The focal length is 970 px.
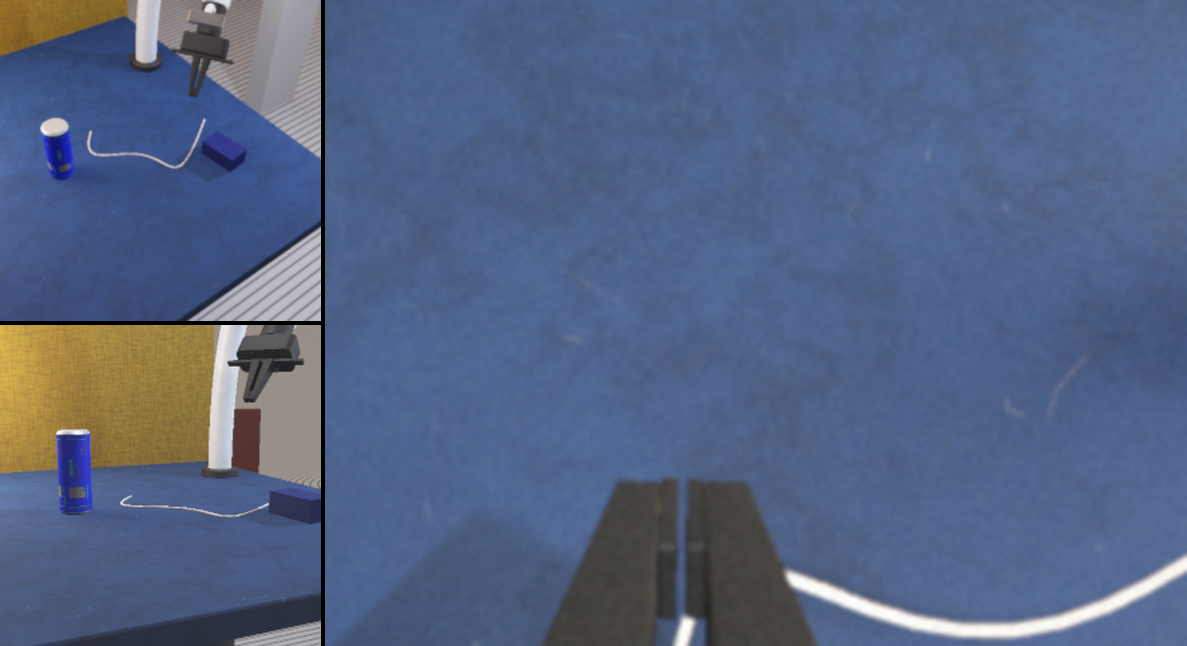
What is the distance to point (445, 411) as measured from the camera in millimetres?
325

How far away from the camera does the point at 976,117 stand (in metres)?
0.400

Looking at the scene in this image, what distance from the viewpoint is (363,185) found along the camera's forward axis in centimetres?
35.8

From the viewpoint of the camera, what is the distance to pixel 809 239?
367 millimetres
